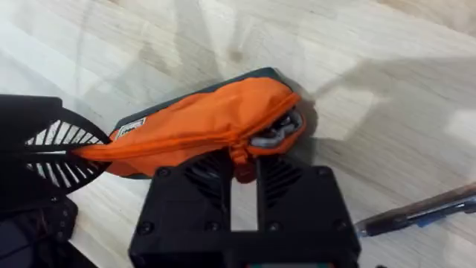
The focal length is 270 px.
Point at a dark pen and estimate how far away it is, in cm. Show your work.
Location: (416, 212)
Edge pixels: (415, 202), (422, 226)
Span in the image = sqrt((422 - 415)^2 + (226 - 202)^2) = 25 px
Real span ≈ 2.0 cm
Depth = focal length * real span / span in the image = 270 * 2.0 / 25 = 21.6 cm
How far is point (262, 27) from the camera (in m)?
0.256
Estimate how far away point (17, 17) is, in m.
0.390
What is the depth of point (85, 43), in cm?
34.6
